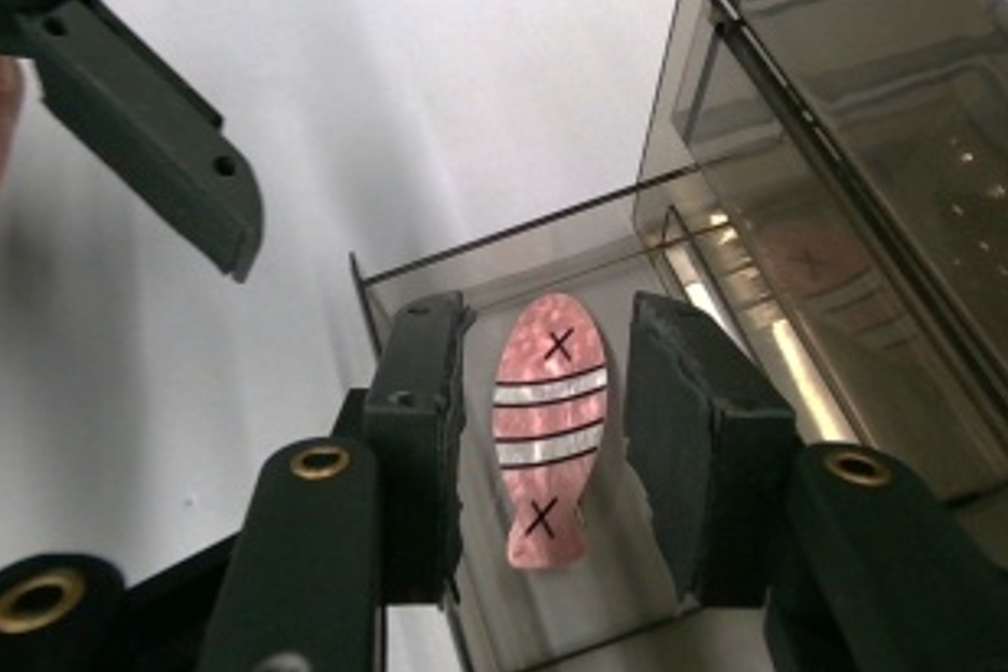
Guess the length of the pink fish-shaped clip near <543, 428>. Answer in inches. Answer: 2.2 in
For a two-finger grasp, how wide is the pink fish-shaped clip near <543, 428>, in inches? Answer: 0.8 in
